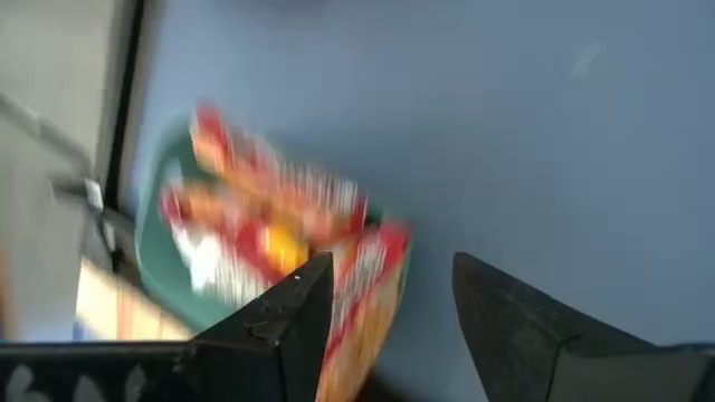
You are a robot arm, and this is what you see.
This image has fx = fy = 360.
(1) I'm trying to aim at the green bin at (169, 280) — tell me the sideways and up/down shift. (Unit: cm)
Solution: 16 cm left and 10 cm down
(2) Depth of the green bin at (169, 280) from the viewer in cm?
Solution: About 28 cm
